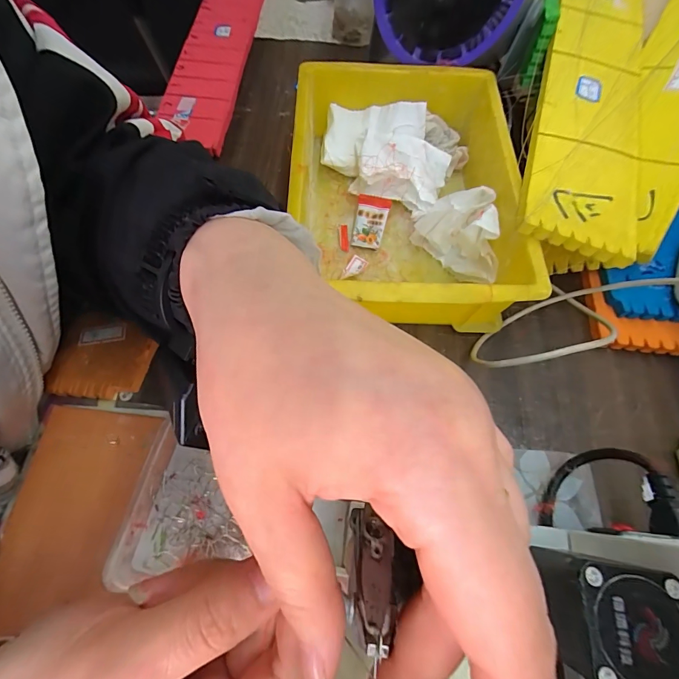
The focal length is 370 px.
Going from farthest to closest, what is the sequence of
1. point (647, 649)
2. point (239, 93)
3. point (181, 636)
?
point (239, 93)
point (647, 649)
point (181, 636)

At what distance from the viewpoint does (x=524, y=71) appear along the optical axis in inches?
14.38

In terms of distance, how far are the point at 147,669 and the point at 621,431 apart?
0.323 m

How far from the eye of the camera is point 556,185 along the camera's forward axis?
270mm

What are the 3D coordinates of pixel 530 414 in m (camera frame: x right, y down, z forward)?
(0.145, 0.056, 0.290)

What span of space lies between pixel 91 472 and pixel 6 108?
0.729ft

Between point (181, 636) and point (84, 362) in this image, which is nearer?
point (181, 636)

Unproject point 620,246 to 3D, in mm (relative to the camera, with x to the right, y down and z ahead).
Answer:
(194, -65, 258)

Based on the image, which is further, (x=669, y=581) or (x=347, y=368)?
(x=669, y=581)

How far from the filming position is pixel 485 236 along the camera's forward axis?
0.950 ft

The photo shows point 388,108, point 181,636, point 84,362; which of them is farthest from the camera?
point 388,108

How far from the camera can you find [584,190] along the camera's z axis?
27.0 cm

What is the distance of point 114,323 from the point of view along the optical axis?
0.285 metres

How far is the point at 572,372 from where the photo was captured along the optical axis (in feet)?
0.999

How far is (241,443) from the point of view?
0.098 metres

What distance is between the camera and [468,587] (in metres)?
0.076

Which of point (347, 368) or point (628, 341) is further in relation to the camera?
point (628, 341)

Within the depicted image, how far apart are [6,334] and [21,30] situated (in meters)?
0.156

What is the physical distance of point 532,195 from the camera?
0.878 ft

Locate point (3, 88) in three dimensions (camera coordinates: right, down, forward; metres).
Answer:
(-0.140, -0.104, 0.146)

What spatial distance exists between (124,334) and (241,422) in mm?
239

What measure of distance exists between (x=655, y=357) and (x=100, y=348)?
0.446 metres

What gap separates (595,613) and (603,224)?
23.5 centimetres
